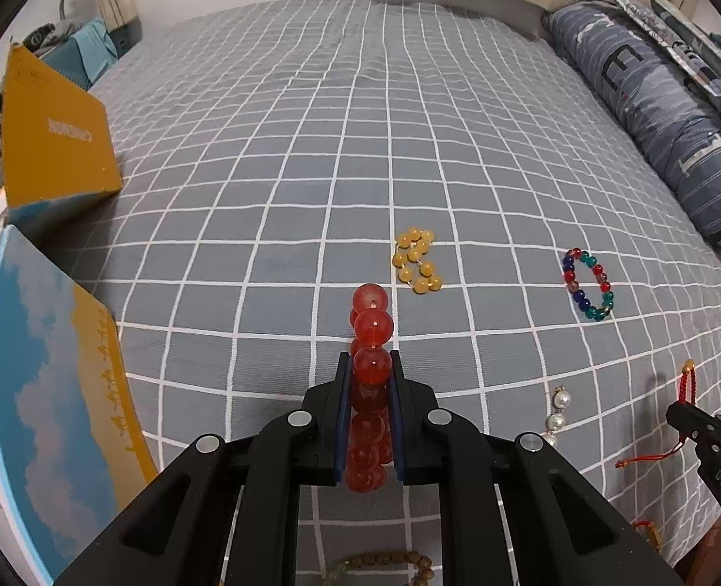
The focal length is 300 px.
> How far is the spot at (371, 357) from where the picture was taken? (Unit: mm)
98
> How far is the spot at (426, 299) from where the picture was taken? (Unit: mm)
193
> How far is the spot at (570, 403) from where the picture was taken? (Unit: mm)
157
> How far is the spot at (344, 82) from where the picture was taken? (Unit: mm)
363
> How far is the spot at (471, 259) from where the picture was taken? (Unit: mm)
211
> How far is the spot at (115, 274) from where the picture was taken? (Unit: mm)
188
